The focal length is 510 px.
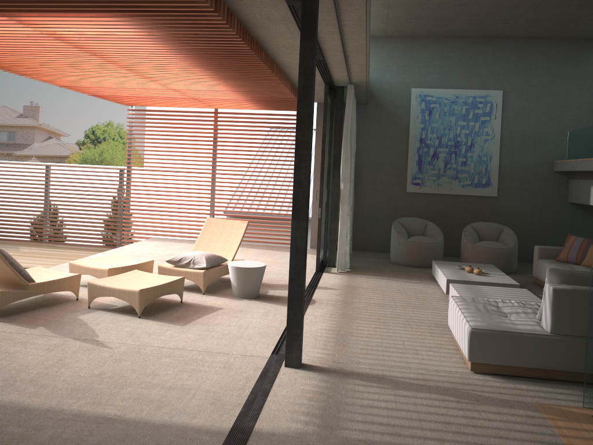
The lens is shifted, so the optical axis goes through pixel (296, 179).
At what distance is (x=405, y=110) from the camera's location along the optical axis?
1015cm

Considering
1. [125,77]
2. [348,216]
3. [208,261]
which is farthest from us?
[348,216]

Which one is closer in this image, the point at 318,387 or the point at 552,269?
the point at 318,387

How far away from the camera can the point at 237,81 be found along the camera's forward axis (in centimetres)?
723

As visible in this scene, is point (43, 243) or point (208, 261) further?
point (43, 243)

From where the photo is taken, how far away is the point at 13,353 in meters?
4.09

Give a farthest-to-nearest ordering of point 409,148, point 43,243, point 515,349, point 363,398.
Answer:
point 43,243 → point 409,148 → point 515,349 → point 363,398

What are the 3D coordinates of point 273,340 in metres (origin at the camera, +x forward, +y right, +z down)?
(4.69, -0.21, 1.47)

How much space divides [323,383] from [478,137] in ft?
24.3

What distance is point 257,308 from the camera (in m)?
5.74

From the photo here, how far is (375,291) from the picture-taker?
6757 mm

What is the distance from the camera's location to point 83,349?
4.25 m

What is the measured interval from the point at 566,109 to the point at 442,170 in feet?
8.38

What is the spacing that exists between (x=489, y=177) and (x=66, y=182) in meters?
8.88

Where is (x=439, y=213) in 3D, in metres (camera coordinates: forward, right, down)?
(10.08, 2.81, 0.67)

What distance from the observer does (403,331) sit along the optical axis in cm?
508

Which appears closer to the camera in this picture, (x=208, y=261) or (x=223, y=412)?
(x=223, y=412)

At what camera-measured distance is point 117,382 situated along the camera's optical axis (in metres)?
3.64

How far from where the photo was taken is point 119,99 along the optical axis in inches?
392

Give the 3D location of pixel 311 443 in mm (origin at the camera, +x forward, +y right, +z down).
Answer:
(2905, 84, 1498)

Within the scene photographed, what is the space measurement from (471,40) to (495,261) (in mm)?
4334

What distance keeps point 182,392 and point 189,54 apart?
3539 millimetres

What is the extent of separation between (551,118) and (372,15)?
4.02 m
